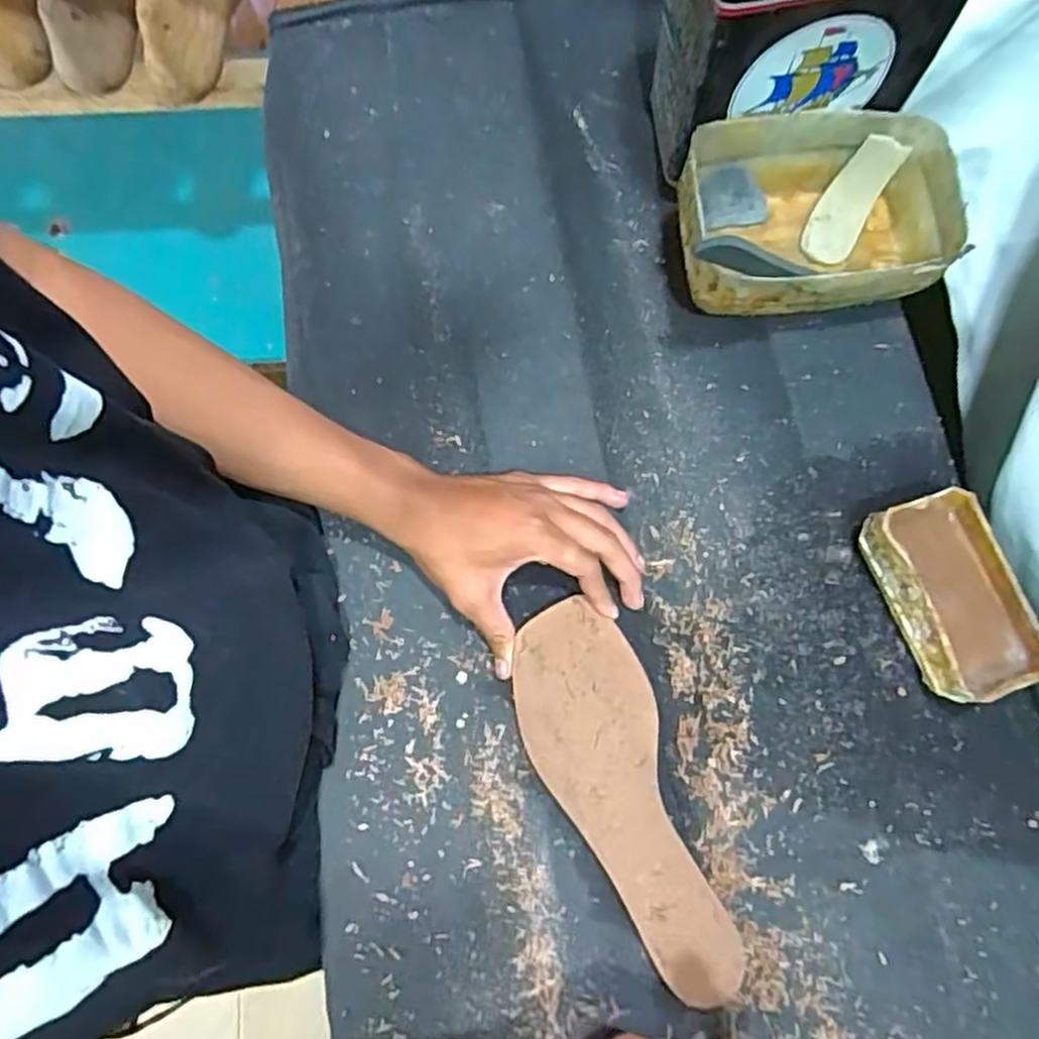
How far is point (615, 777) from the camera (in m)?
0.424
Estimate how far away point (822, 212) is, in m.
0.451
